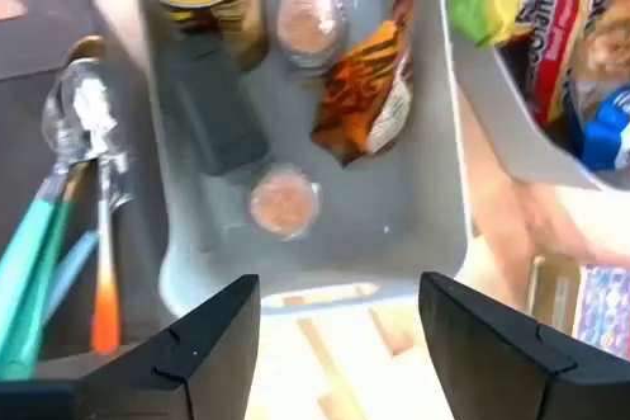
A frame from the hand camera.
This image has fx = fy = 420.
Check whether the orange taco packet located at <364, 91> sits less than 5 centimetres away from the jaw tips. no
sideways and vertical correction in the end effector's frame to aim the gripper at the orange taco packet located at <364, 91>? right by 1.5 centimetres and up by 4.6 centimetres
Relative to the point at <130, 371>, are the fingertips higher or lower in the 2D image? higher
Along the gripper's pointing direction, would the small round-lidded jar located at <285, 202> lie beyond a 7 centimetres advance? yes
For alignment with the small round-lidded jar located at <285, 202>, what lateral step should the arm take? left by 2.3 centimetres
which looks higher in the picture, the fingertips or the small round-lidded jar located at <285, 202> the small round-lidded jar located at <285, 202>
